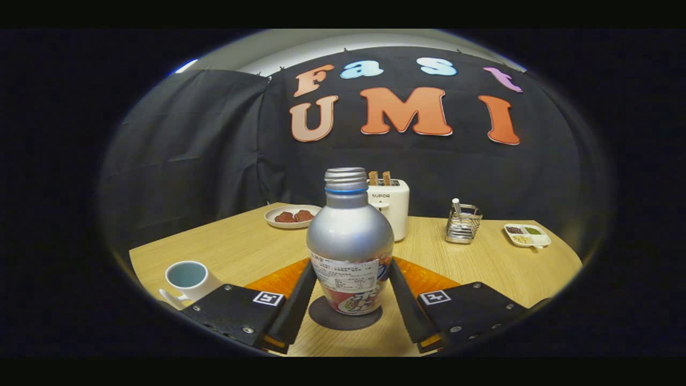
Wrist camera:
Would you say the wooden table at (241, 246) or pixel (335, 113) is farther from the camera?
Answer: Pixel (335, 113).
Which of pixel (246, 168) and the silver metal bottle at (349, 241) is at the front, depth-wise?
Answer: The silver metal bottle at (349, 241).
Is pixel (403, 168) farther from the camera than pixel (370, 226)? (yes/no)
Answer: Yes.
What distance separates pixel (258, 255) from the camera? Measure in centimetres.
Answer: Roughly 35cm.
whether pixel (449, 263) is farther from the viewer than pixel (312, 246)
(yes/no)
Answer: Yes.
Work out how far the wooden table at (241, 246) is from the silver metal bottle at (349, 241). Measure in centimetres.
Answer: Roughly 42cm.
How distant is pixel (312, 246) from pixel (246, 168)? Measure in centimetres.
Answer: Roughly 91cm.
